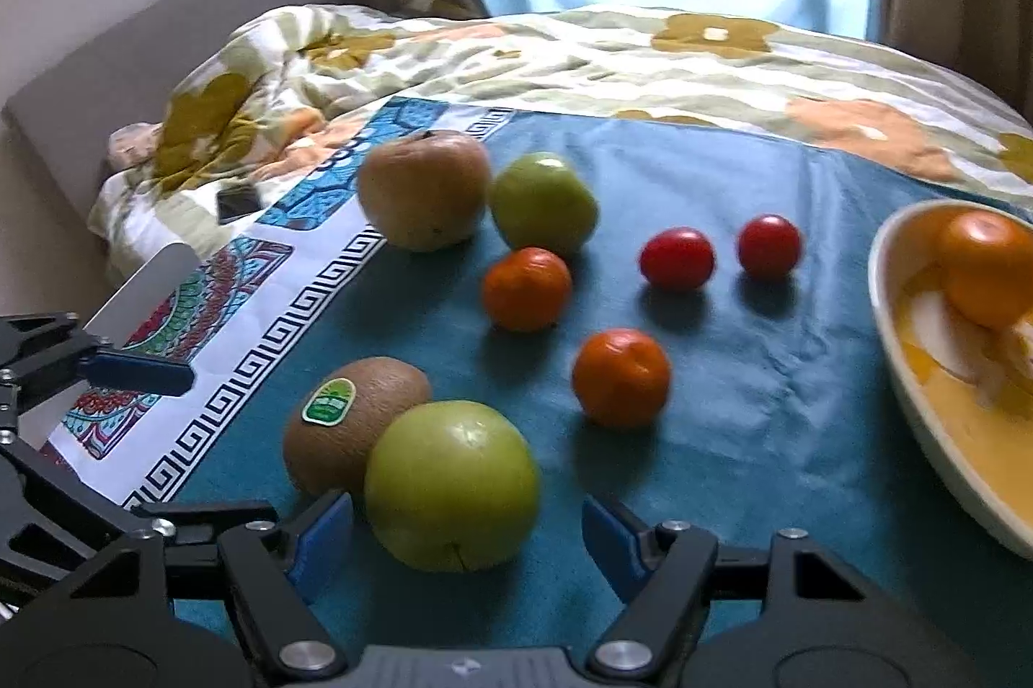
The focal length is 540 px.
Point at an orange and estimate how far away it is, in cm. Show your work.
Position in the image: (622, 373)
Endpoints: (621, 328), (621, 429)
Apparent span = 429 - 328 = 101 px
Real span ≈ 3.6 cm
Depth = focal length × real span / apparent span = 540 × 3.6 / 101 = 19.2 cm
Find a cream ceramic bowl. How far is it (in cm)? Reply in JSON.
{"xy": [902, 246], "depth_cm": 18.1}
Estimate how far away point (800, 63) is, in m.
0.737
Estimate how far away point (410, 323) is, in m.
0.262
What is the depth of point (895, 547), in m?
0.132
